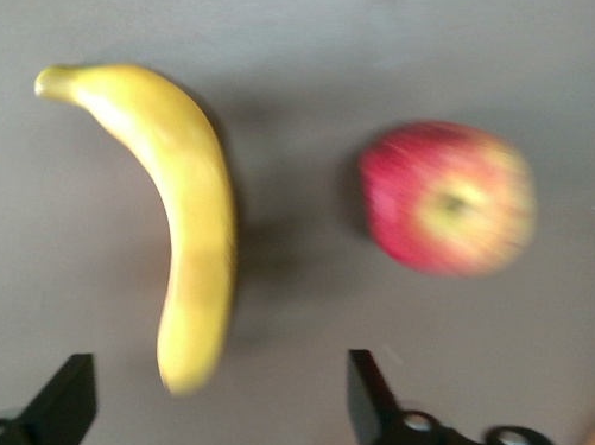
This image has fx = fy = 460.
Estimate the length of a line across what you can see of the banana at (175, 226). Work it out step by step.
Actual size ~ 17.0 cm
Opposite edges: (104, 65), (224, 338)
Size in pixels = sqrt((224 - 104)**2 + (338 - 65)**2) = 298 px
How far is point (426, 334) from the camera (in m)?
0.279
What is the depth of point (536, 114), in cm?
23.8
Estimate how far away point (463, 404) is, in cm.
29.4
